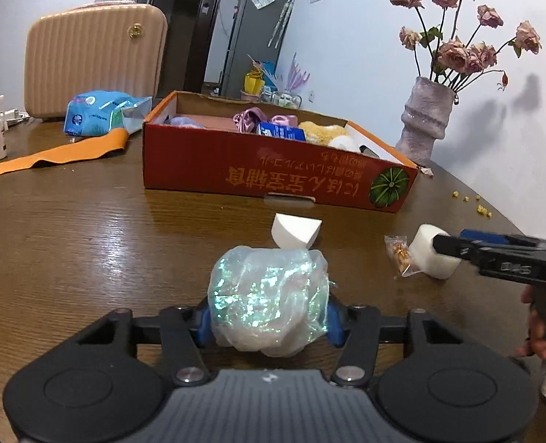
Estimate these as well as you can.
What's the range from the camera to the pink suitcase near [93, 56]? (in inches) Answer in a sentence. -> The estimated depth of the pink suitcase near [93, 56] from the camera is 14.0 inches.
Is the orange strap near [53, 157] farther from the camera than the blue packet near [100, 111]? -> No
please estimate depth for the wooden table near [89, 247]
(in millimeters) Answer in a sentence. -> The camera is separated from the wooden table near [89, 247] by 175 millimeters.
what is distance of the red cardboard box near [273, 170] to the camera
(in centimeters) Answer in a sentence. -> Relative to the camera, the red cardboard box near [273, 170] sits at a depth of 27.4 centimeters.
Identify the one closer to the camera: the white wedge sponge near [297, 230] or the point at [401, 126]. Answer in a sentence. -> In this photo, of the white wedge sponge near [297, 230] and the point at [401, 126], the one closer to the camera is the white wedge sponge near [297, 230].
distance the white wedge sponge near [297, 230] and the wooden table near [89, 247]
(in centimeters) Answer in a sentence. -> A string stretched from the white wedge sponge near [297, 230] to the wooden table near [89, 247] would measure 16.6 centimeters.
